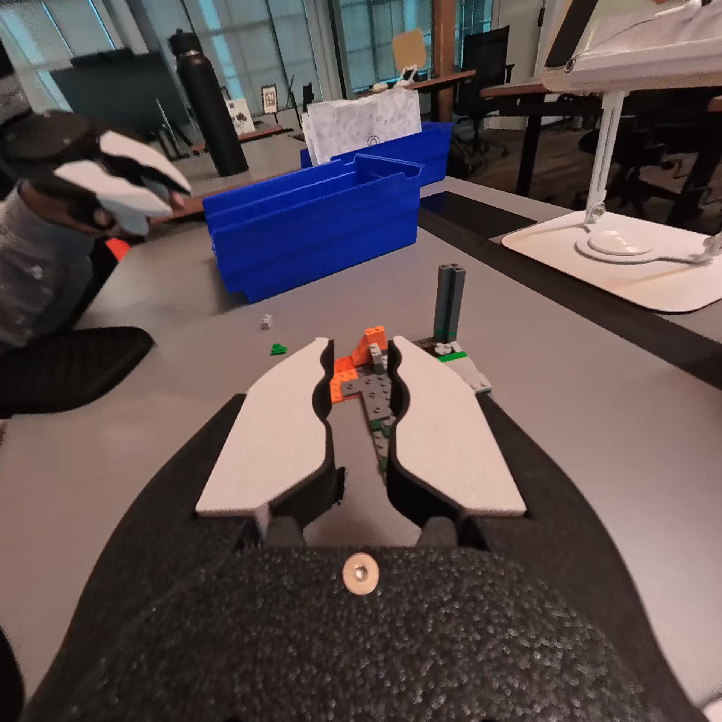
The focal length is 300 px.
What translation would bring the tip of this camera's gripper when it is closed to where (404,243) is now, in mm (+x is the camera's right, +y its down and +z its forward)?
(67, -171, 318)

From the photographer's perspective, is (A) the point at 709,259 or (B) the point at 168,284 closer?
(A) the point at 709,259

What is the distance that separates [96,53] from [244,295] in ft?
20.584

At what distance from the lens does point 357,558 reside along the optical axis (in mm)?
52

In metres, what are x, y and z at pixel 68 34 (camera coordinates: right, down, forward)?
(-4.154, -4.634, 4.303)

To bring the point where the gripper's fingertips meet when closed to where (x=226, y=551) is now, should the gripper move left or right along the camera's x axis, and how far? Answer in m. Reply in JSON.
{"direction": "left", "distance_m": 0.025}

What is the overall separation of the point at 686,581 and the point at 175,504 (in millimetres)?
216

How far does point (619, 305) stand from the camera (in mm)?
286

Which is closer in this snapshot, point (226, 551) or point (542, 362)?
point (226, 551)

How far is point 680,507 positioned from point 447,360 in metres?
0.159

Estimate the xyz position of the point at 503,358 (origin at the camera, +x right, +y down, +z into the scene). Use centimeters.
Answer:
(12.3, -0.2, 26.1)

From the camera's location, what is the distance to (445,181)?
0.685m

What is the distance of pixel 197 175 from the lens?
995 mm

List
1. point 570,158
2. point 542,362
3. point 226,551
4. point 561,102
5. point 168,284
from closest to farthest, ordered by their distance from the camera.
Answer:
point 226,551
point 542,362
point 168,284
point 561,102
point 570,158

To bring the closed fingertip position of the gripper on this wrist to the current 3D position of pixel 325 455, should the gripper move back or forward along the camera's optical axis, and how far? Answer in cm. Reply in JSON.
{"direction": "back", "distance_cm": 7.0}

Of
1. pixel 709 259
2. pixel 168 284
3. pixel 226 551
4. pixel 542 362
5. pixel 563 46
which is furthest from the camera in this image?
pixel 168 284

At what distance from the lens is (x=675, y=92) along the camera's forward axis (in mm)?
1143

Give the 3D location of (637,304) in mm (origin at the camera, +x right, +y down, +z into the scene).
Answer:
(255, -52, 279)

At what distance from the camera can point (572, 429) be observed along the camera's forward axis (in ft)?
0.669

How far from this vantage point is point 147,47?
460.0 cm

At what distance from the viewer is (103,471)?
0.245m

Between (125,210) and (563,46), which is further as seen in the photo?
(563,46)

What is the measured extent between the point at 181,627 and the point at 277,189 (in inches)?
23.47

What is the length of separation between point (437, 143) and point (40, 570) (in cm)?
82.6

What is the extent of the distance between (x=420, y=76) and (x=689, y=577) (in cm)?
421.7

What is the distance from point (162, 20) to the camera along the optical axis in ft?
15.024

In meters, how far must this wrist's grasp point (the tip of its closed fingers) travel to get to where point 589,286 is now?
0.301
